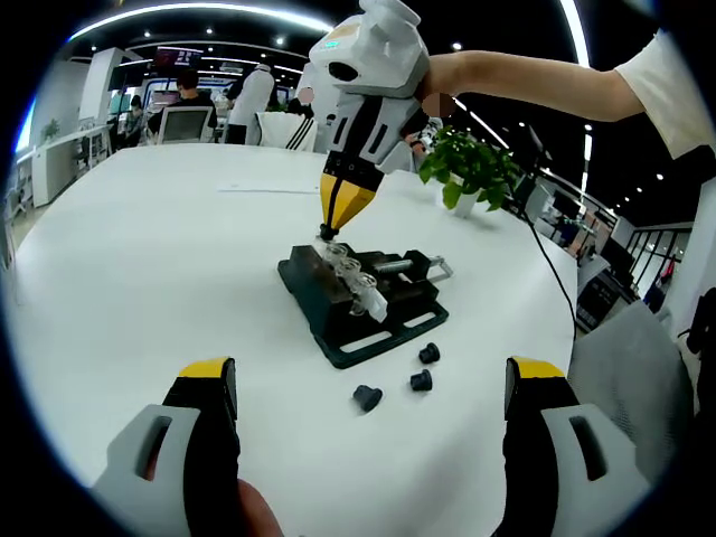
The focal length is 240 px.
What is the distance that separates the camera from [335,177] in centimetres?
19.5

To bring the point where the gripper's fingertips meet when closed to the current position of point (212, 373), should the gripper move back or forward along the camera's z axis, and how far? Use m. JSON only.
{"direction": "back", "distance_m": 0.039}

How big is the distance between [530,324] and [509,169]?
0.581m

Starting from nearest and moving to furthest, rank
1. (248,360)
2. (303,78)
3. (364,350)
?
1. (248,360)
2. (364,350)
3. (303,78)

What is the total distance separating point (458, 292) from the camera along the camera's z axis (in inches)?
12.80

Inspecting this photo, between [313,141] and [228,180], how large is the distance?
2.391ft

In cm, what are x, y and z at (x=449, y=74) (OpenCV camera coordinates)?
(6.8, -15.2, 14.1)

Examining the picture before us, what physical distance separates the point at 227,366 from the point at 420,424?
137 mm

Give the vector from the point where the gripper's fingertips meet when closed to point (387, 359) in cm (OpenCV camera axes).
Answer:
(1.5, 2.7, 7.5)

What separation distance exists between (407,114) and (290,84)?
6.424m

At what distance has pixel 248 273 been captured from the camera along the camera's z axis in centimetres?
22.7

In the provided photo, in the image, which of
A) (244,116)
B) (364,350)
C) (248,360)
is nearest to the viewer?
(248,360)

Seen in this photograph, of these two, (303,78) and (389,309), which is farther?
(303,78)

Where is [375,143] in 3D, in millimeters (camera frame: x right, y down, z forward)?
(7, -91, 170)

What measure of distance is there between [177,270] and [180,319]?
71 millimetres

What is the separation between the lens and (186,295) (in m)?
0.170

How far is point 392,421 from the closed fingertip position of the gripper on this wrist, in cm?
6.3

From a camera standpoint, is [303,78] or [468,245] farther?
[303,78]

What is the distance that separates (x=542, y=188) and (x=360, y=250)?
586.9 cm

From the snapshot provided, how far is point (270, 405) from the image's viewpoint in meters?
0.125

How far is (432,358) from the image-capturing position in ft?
0.636

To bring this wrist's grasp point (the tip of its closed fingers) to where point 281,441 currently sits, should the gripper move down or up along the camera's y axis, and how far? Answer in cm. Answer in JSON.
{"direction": "down", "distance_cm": 5.1}

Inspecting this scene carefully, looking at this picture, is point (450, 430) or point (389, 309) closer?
point (450, 430)

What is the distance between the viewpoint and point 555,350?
26.0 cm

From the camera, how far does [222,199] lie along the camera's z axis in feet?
1.179

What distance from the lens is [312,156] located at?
97.7 centimetres

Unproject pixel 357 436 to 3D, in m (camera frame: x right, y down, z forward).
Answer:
(-0.006, 0.115, 0.123)
